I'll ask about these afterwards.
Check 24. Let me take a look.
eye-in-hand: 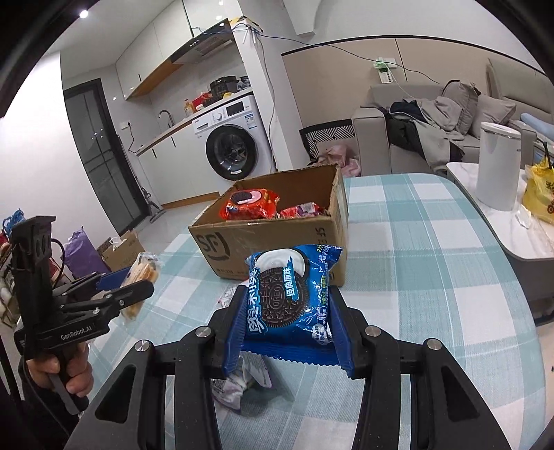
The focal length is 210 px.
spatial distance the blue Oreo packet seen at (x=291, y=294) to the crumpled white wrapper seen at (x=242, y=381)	0.132 meters
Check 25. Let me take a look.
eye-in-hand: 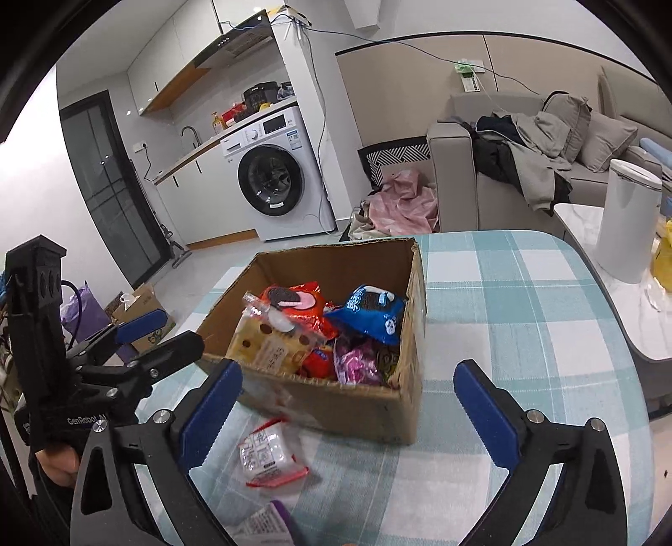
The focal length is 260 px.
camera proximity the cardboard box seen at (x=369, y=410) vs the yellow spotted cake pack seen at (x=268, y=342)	the cardboard box
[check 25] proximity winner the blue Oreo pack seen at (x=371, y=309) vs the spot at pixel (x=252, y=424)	the blue Oreo pack seen at (x=371, y=309)
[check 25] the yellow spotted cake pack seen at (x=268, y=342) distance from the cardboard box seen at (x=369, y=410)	0.101 meters
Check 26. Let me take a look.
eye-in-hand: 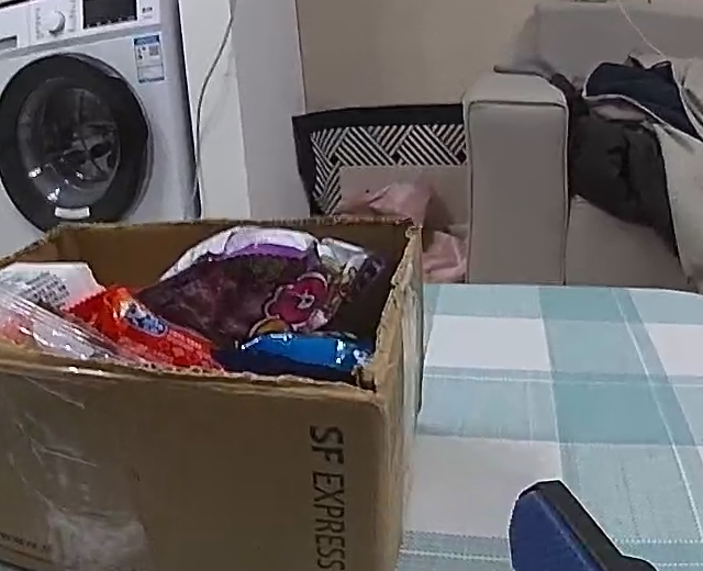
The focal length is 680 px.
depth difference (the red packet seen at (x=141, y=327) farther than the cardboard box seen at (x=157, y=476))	0.062 meters
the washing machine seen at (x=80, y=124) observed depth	1.917 meters
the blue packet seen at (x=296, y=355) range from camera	0.261 meters
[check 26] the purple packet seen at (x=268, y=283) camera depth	0.308 meters
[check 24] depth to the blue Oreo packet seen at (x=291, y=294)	0.106 meters
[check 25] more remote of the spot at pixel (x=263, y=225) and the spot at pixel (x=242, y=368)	the spot at pixel (x=263, y=225)
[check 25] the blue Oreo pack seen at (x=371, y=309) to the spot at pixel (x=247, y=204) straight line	2.134 meters
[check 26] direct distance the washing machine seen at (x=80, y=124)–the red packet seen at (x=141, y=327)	1.878 meters
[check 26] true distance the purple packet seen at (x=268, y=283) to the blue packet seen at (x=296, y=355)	0.057 meters
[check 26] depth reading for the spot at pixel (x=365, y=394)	0.182 meters
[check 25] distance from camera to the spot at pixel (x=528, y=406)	0.186 meters
